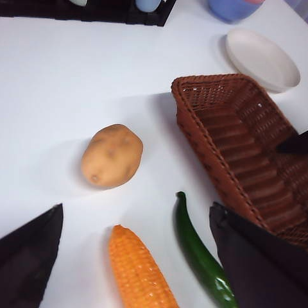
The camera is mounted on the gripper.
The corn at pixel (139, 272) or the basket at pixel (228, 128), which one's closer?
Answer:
corn
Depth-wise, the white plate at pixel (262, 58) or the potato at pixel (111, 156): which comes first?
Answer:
potato
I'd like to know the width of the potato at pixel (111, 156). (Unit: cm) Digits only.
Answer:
6.4
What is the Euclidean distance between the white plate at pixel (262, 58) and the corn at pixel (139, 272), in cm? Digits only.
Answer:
63.9
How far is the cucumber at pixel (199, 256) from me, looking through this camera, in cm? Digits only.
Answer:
33.0
